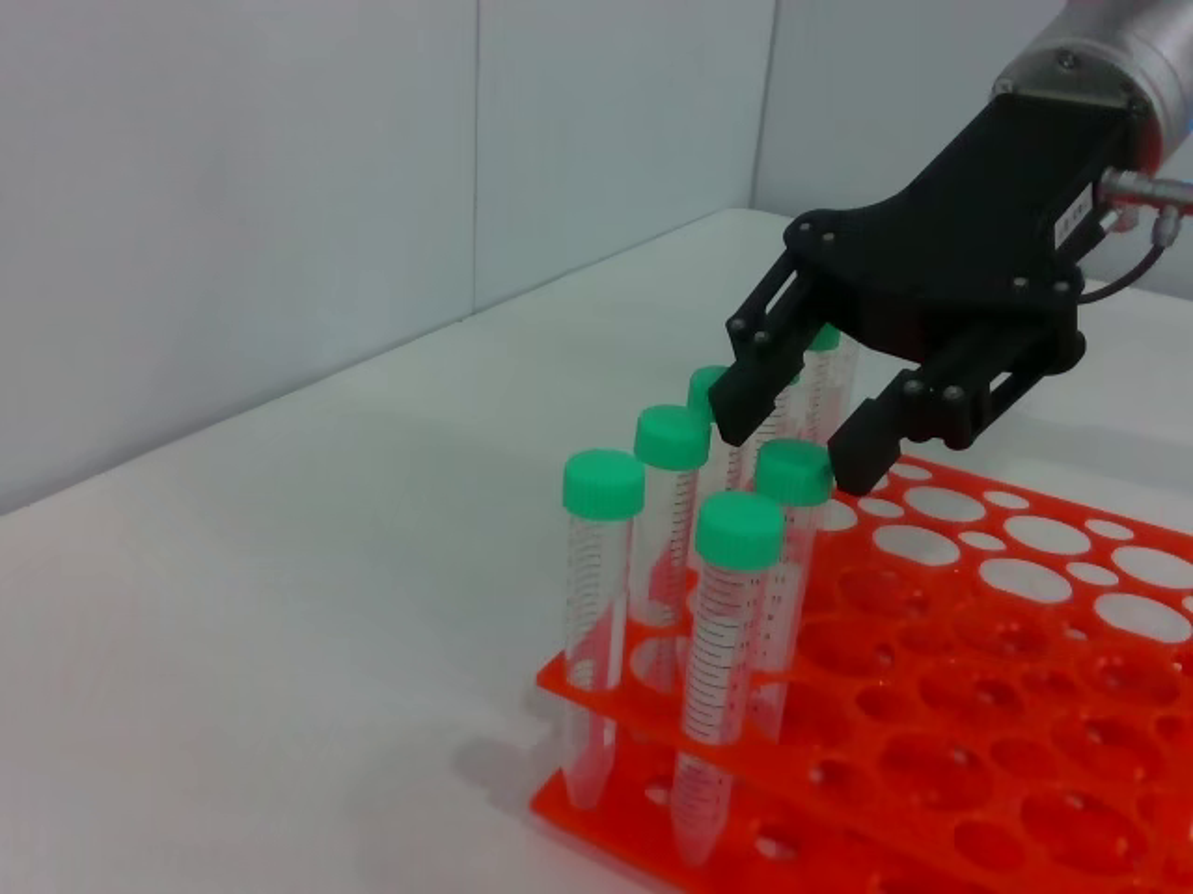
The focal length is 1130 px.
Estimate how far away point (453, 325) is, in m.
0.698
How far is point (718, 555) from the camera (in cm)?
27.2
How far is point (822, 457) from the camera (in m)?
0.305
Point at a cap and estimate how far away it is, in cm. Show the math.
Pixel: (793, 470)
Edges: (755, 473), (832, 473)
Apparent size = 832 - 755 = 77 px
Actual size ~ 2.0 cm
Distance = focal length * actual size / apparent size = 1130 * 2.0 / 77 = 29.4 cm
